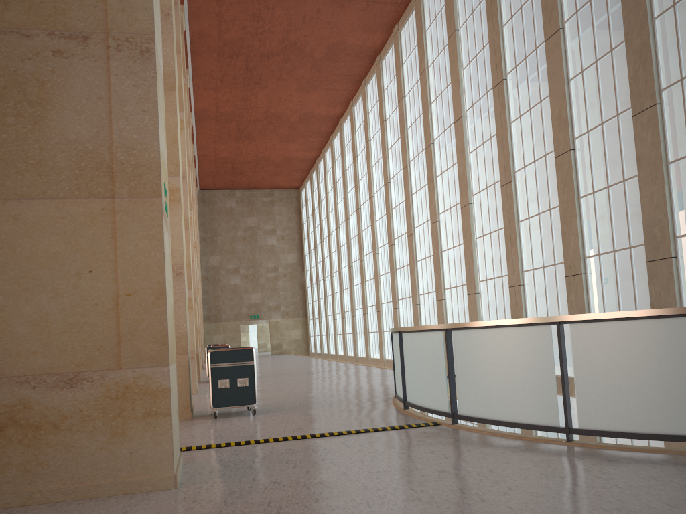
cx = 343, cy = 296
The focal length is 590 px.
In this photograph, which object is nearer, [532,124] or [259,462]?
[259,462]

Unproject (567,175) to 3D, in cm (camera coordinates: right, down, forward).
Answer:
(635, -341, 1680)

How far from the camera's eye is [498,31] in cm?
2018

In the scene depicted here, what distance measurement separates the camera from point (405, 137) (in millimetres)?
29794

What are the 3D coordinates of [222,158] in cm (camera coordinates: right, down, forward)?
(-1028, -1177, 5068)

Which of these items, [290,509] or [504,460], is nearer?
[290,509]

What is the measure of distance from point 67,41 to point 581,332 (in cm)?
757

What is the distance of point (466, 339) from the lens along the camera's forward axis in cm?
986

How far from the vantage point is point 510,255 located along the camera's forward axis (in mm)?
20103

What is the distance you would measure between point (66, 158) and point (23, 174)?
0.52 m

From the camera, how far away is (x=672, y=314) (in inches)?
286

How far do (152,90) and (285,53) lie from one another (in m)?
27.5

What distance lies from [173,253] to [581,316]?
9.19 metres

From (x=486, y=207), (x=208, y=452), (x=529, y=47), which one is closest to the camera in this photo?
(x=208, y=452)

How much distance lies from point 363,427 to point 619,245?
28.8 ft

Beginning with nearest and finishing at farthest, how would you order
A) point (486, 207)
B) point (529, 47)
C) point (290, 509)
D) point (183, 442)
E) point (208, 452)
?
1. point (290, 509)
2. point (208, 452)
3. point (183, 442)
4. point (529, 47)
5. point (486, 207)

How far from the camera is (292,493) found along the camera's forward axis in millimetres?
6481

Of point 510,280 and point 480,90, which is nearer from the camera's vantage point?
point 510,280

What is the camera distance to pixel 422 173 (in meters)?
28.2

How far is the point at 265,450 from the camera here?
907cm

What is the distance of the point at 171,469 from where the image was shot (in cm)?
707

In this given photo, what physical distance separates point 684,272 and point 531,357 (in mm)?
6599

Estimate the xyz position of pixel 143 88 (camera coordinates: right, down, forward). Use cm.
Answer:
(-247, -257, 735)
